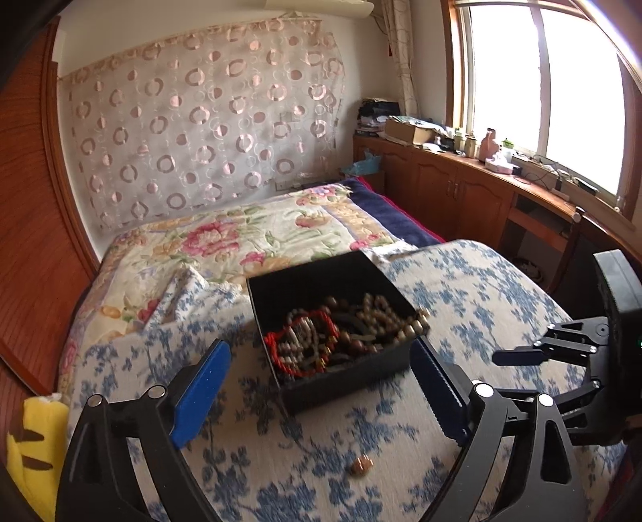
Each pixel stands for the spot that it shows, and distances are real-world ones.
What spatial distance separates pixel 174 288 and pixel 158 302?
77 mm

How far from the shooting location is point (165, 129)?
1315 mm

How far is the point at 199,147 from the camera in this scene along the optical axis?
60.10 inches

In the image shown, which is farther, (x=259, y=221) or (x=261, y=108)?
(x=261, y=108)

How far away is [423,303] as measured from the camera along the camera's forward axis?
27.8 cm

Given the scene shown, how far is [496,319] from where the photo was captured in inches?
9.74

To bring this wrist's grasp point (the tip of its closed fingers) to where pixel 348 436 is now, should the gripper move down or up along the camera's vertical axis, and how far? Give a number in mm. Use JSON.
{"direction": "down", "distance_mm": 96}

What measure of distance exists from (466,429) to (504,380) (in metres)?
0.20

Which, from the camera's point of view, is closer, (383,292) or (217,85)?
(383,292)

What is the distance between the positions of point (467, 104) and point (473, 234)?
3.683 ft

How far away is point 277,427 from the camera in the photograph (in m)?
0.17

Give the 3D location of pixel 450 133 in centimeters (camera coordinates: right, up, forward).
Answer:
(94.3, 102.0, 140.6)

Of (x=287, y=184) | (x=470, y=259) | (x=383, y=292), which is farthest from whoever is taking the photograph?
(x=287, y=184)

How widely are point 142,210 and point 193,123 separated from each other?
0.79 meters

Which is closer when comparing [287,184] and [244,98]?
[244,98]

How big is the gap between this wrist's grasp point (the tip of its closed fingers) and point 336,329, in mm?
83

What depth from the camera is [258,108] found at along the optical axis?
1541mm

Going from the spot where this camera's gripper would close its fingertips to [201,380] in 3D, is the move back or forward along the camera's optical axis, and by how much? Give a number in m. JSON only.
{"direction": "back", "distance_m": 0.052}

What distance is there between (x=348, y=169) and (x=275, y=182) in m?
0.63

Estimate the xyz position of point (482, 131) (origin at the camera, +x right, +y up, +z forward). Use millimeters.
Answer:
(1247, 1088, 1357)

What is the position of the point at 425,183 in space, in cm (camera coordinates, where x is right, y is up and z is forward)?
(69.5, 59.5, 145.5)

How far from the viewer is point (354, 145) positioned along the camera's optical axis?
2026mm

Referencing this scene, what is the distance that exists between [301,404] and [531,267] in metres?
1.70

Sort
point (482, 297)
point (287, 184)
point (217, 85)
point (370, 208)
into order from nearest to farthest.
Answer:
1. point (482, 297)
2. point (370, 208)
3. point (217, 85)
4. point (287, 184)

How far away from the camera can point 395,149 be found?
62.62 inches

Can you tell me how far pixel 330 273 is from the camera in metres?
0.27

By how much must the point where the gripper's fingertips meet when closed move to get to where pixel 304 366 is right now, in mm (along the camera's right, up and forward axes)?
(-13, -44, 69)
